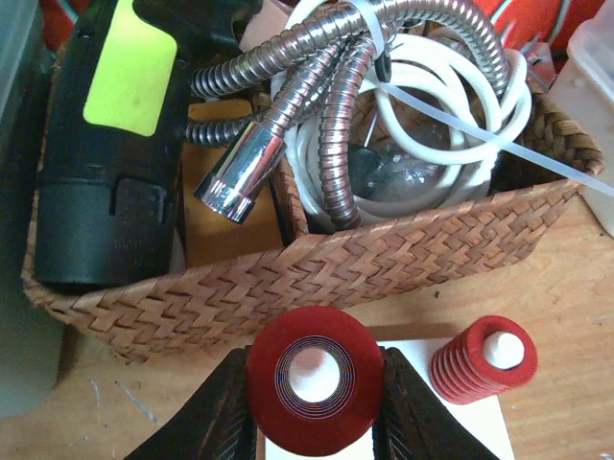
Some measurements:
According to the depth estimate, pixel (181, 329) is 6.9 inches from the camera.
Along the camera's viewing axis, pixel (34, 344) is 6.8 inches out.
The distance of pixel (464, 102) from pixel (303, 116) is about 3.6 inches.
